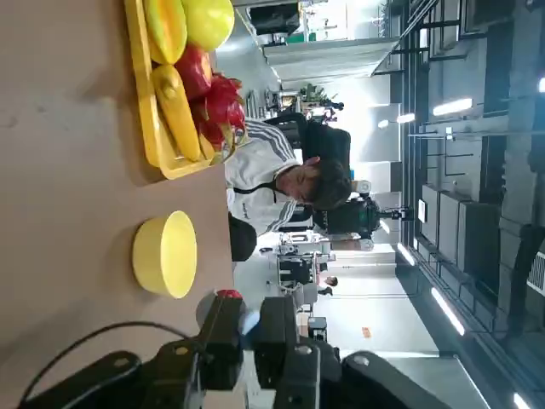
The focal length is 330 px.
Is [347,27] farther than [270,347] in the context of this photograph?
Yes

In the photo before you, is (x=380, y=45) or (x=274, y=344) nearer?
(x=274, y=344)

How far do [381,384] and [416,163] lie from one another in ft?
22.726

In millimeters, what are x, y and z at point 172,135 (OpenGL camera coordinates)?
(-169, 118, -540)

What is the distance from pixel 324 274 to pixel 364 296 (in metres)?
0.900

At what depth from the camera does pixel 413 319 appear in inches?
240.38

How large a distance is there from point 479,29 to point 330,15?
8.023 ft

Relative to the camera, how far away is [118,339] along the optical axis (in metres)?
0.384

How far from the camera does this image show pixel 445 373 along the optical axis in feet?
17.977

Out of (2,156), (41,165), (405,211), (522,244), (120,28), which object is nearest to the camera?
(2,156)

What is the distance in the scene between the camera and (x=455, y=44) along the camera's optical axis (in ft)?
18.137

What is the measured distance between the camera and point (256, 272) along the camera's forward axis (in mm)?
5110

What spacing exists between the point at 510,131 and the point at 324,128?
3.684 metres

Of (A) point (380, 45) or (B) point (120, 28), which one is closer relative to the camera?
(B) point (120, 28)

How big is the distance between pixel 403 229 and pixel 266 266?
2.889 meters

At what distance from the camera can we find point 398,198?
6.601m

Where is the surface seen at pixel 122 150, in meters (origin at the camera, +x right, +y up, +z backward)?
(-0.190, 0.072, -0.408)

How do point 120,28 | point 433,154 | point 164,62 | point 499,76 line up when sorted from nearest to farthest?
point 120,28 → point 164,62 → point 499,76 → point 433,154

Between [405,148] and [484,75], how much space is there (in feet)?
5.659

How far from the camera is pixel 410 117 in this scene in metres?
6.194

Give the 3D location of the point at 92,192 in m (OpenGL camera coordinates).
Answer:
(-0.196, 0.017, -0.352)

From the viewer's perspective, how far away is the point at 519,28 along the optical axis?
151.55 inches

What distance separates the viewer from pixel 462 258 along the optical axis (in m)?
5.623
